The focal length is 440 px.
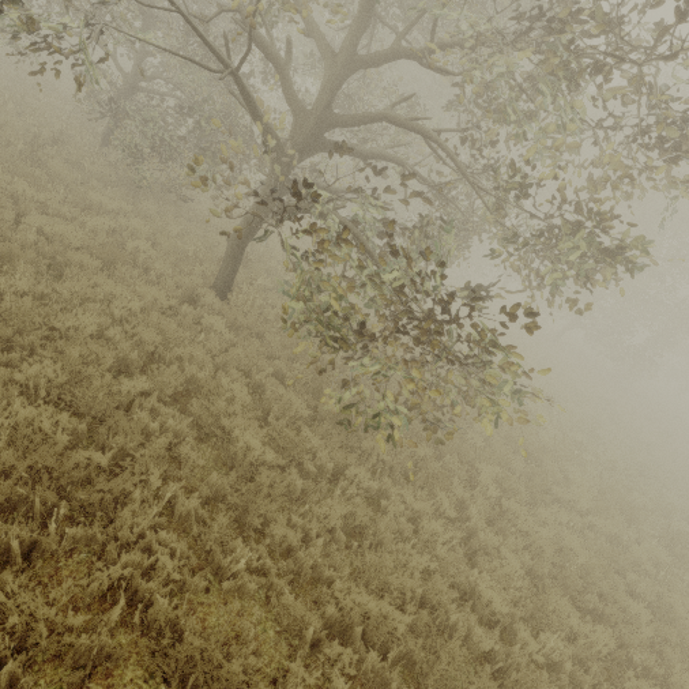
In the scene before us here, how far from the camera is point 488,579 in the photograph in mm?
5916

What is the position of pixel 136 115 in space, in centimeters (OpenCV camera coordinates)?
(-602, -666, 1249)

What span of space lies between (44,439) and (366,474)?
13.7 feet

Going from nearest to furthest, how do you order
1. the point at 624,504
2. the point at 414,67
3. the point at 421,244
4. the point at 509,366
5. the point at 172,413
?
the point at 509,366 → the point at 172,413 → the point at 421,244 → the point at 624,504 → the point at 414,67

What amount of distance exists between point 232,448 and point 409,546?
8.73 ft

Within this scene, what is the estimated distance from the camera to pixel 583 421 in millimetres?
15305

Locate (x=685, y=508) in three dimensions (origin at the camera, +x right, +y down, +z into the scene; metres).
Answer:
(10.34, 4.96, 13.30)

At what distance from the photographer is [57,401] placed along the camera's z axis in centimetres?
512

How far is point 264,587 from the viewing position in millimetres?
4684

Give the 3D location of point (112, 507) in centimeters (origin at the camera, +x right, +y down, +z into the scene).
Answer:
(-229, 160, 434)

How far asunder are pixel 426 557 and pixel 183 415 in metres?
3.72

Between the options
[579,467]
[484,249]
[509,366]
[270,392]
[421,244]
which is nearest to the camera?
[509,366]

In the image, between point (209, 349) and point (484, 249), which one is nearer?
point (209, 349)

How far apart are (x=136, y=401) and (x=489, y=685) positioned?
5.13 m

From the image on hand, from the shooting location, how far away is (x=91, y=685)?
3367mm

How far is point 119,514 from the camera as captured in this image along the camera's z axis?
4126 millimetres

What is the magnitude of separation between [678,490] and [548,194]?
1852cm

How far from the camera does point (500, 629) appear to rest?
5.73 meters

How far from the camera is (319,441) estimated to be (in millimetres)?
6654

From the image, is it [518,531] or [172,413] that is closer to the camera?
[172,413]

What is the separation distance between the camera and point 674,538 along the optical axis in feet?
34.0

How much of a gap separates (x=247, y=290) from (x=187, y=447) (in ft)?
18.2

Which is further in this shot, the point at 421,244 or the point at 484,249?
the point at 484,249
